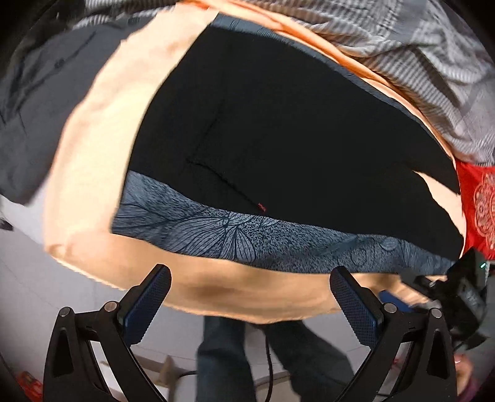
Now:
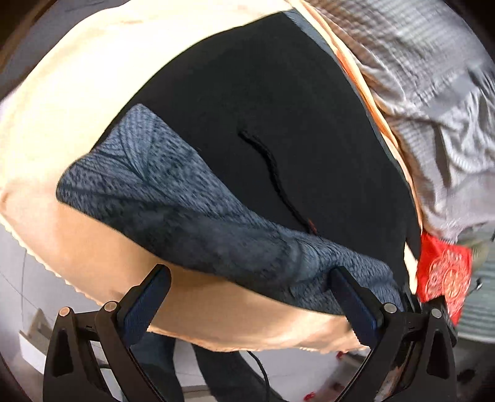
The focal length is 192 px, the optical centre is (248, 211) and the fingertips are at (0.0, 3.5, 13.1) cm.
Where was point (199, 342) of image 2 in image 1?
[242, 317]
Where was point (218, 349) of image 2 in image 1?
[262, 321]
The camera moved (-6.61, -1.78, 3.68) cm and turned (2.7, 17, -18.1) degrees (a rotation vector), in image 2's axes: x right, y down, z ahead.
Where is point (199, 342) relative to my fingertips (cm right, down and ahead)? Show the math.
In image 1: (242, 317)
Lens distortion: too large to triangulate
Depth: about 16.8 cm
Right of the camera: about -5.4 cm
Down from the camera: about 14.4 cm
Offset = (right, down, depth) - fingertips = (-5.4, 14.4, 16.8) - (0.0, 3.5, 13.1) = (-5.4, 10.9, 3.7) cm
Between the fingers? no
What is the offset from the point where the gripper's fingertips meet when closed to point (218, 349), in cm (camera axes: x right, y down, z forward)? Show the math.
In image 1: (262, 321)
Lens distortion: significant, but it mostly cancels in the depth
Corrected for the turn = (262, 321) rotated by (-2.7, -17, 18.1) degrees = (165, 329)
Shift in x = 165 - 218 = -53 px
Pixels from centre = 165 - 248 = -83 px
Depth = (focal length * move right - pixels from centre * move ahead) / shift = (192 * (-6.61) - (-83) * 3.68) / (-53) = (-1269.12 - (-305.44)) / (-53) = -963.68 / (-53) = 18.2 cm
Right of the camera: about -3.5 cm
Down from the camera: about 16.4 cm
Offset = (right, down, depth) - fingertips = (-3.5, 16.4, 18.2) - (0.0, 3.5, 13.1) = (-3.5, 12.9, 5.1) cm
Between the fingers? no
